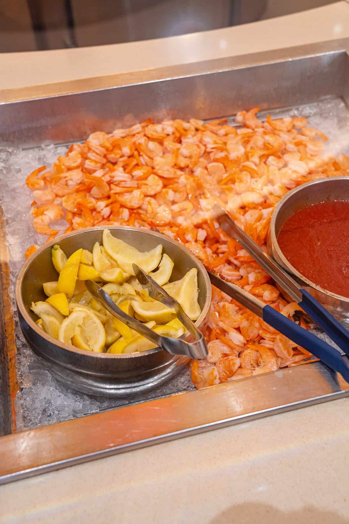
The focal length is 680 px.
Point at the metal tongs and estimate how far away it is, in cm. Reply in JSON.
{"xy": [144, 329], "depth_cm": 72.9}
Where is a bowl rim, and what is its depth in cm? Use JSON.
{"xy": [92, 352], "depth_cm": 72.8}
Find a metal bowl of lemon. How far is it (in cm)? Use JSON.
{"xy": [85, 320], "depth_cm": 78.3}
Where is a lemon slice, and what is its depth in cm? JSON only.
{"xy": [131, 254], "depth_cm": 86.1}
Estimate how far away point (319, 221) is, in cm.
94.9
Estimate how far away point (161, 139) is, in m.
1.139
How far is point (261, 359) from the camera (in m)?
0.808
